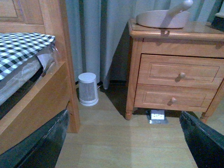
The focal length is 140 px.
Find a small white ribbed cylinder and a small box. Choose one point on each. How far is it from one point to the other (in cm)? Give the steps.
Small white ribbed cylinder: at (88, 89), depth ~ 88.9 cm
Small box: at (157, 115), depth ~ 83.8 cm
Gap across the image ~ 45.1 cm
Depth gap = 88.9 - 83.8 = 5.1 cm
Straight-line distance = sqrt(gap across the image**2 + depth gap**2) = sqrt(45.1**2 + 5.1**2) = 45.4 cm
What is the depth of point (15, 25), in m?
0.463
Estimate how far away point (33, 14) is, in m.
0.449
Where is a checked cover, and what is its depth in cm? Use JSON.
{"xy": [21, 43], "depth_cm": 36.6}
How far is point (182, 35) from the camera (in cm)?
54.6
